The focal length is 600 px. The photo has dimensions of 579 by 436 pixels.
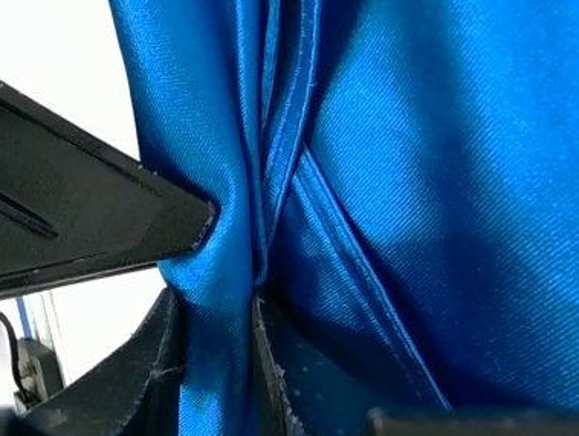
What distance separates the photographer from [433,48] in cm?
10.5

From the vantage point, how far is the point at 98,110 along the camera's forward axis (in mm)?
209

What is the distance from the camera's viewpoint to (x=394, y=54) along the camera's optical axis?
0.364 ft

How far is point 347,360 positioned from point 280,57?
67 mm

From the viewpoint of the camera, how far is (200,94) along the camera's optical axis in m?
0.130

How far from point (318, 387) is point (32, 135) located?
0.279 ft

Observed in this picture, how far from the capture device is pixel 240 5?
0.126 metres

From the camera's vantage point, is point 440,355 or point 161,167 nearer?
point 440,355

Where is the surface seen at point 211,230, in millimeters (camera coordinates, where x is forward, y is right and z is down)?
(136, -18, 3)

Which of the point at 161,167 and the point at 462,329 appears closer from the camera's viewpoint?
the point at 462,329

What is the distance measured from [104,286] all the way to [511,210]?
0.605 ft

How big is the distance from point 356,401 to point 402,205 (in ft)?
0.143

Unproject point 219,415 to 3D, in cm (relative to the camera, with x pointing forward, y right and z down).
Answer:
(14.6, -1.7, 4.9)

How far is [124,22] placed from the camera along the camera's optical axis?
127 millimetres

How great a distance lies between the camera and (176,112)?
0.131 m

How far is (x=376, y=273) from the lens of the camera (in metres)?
0.122

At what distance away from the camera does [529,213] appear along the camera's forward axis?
0.318 feet

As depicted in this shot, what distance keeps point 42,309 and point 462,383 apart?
0.925ft

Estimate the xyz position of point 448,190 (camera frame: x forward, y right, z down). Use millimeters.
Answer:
(108, 27, -5)

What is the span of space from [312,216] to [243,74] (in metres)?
0.034
